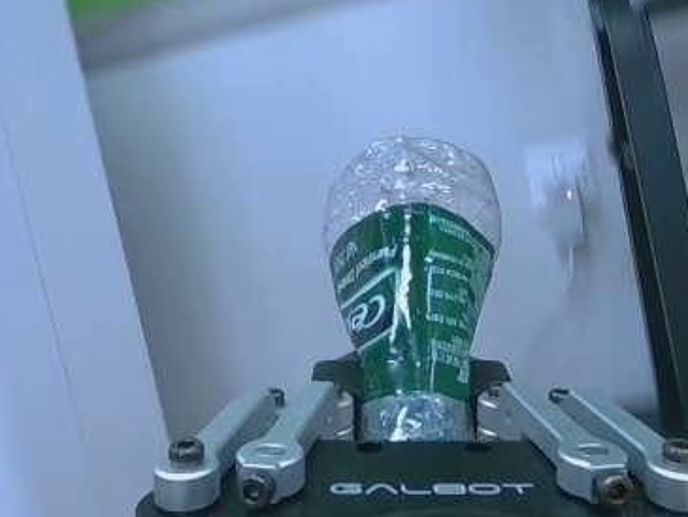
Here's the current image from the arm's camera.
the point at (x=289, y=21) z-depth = 104.1 centimeters.
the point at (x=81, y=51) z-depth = 112.8 centimeters.
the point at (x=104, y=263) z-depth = 86.8 centimeters.
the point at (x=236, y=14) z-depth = 106.0 centimeters.
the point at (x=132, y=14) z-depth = 110.3 centimeters.
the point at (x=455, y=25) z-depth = 98.0 centimeters.
